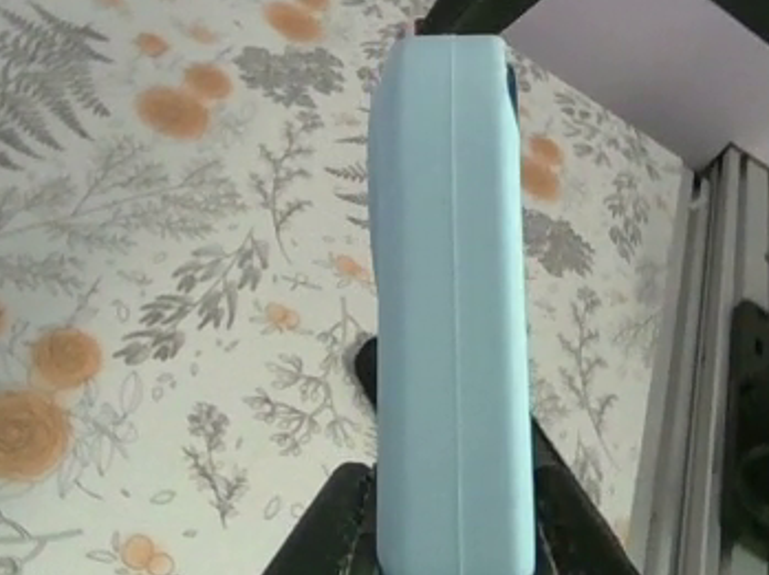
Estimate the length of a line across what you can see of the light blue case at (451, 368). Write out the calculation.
Actual size ≈ 1.2 cm
Opposite edges: (380, 370), (527, 367)
Size in the image = √((527 - 380)² + (370 - 367)²) = 147 px
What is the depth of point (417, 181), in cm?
8.1
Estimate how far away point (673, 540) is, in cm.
48.9
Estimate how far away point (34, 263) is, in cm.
41.9
